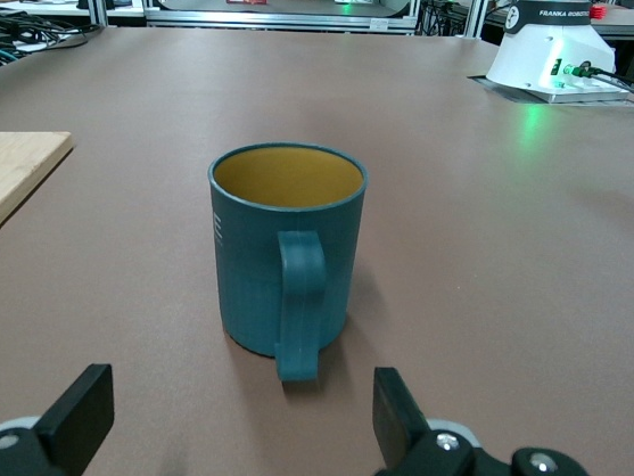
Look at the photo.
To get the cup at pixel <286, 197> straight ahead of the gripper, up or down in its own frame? up
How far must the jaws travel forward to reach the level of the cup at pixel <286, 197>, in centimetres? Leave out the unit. 10.6
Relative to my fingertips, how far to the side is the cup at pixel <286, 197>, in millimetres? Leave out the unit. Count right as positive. 18
